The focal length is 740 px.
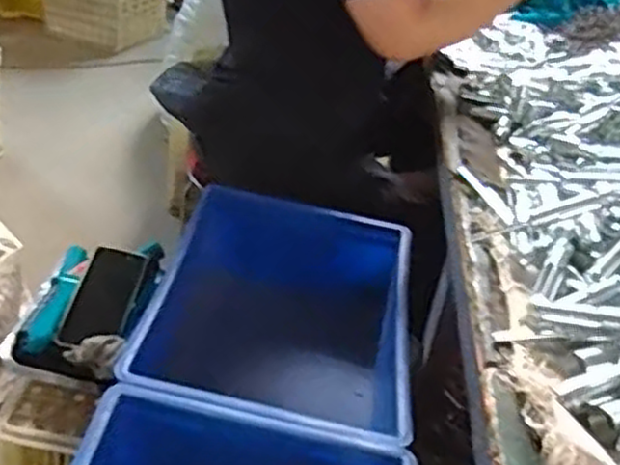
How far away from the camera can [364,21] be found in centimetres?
102.1

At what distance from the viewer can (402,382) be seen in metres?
0.812

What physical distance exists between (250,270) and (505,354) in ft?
1.647

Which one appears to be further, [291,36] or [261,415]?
[291,36]

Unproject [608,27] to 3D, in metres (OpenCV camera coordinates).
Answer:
(0.453, -0.312, 1.125)

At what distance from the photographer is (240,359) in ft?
3.574

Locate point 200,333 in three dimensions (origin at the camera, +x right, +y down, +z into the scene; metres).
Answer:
(-0.155, 0.138, 1.051)

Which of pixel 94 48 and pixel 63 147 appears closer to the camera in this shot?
pixel 63 147

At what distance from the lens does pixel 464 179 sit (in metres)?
0.820

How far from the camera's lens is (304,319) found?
1094 mm

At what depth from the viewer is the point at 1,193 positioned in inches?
67.12

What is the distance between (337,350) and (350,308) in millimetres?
66

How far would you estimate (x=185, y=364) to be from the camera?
106.1 centimetres

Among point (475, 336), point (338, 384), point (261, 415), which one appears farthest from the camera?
point (338, 384)

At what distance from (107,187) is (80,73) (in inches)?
23.30

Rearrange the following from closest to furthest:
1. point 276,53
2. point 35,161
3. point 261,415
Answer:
point 261,415
point 276,53
point 35,161

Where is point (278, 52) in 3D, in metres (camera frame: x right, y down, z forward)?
(-0.058, -0.327, 1.320)

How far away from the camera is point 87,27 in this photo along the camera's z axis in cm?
232.9

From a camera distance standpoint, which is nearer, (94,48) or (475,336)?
(475,336)

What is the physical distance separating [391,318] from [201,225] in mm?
280

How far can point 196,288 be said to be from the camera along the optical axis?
3.330 feet

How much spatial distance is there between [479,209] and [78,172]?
131.8cm
